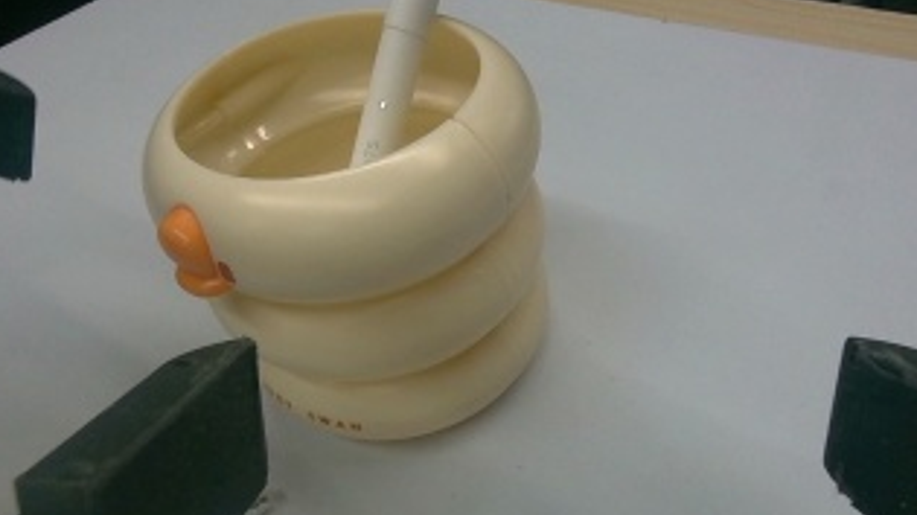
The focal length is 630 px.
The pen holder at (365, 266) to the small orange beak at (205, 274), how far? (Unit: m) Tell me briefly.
0.036 m or so.
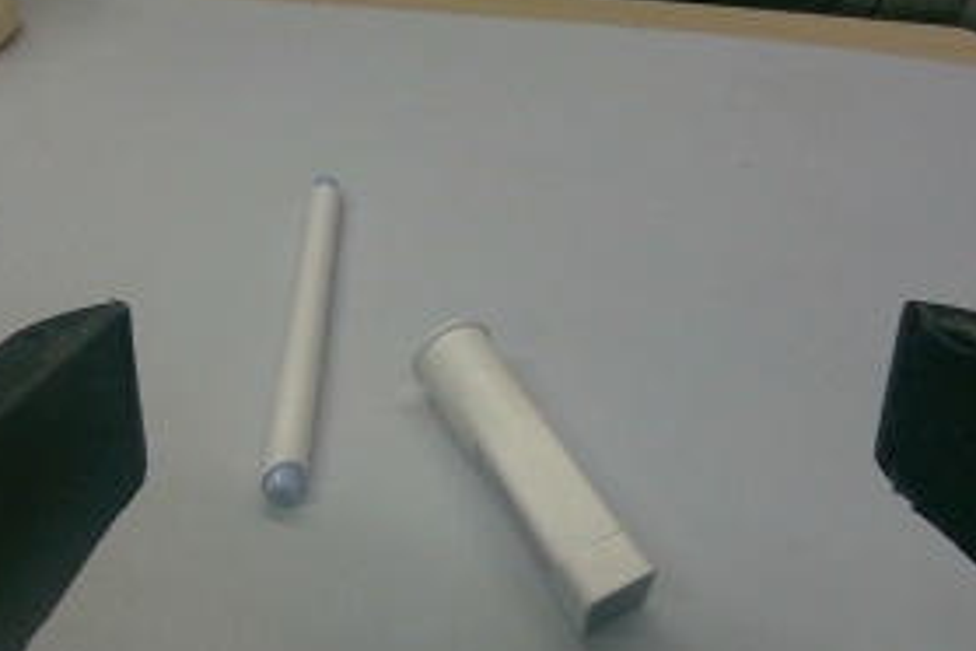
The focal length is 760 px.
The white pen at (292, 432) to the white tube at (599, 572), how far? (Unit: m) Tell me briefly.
0.093 m or so.
